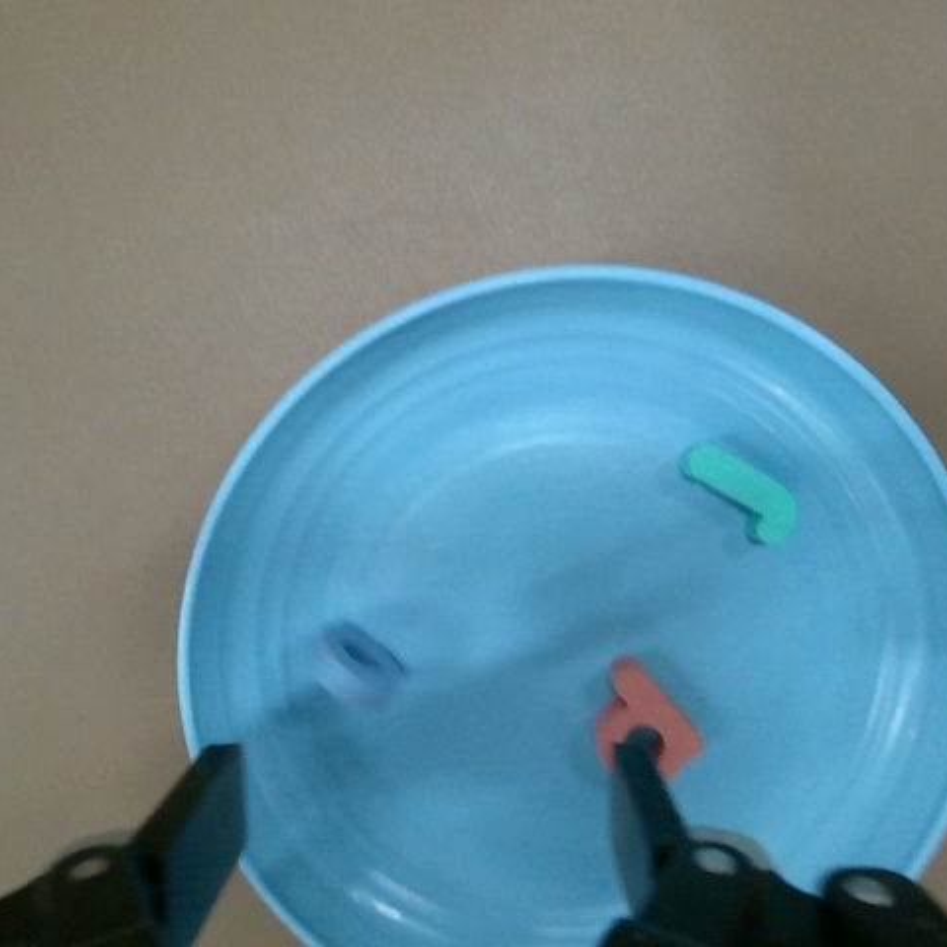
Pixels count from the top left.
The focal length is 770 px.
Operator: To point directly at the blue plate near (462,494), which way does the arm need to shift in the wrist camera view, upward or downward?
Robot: Up
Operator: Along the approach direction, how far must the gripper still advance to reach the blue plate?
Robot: 4.2 cm
